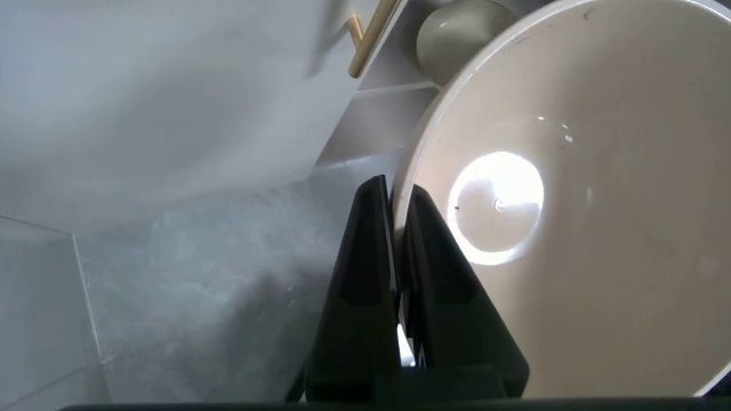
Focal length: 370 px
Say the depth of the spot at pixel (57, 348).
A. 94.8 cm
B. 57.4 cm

B

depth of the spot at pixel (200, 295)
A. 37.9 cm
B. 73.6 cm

B

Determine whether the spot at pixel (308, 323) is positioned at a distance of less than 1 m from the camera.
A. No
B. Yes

B

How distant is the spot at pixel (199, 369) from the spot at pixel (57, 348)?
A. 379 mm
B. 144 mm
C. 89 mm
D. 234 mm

D

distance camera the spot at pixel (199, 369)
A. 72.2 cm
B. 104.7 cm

A

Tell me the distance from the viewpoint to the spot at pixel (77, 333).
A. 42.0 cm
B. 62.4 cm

B

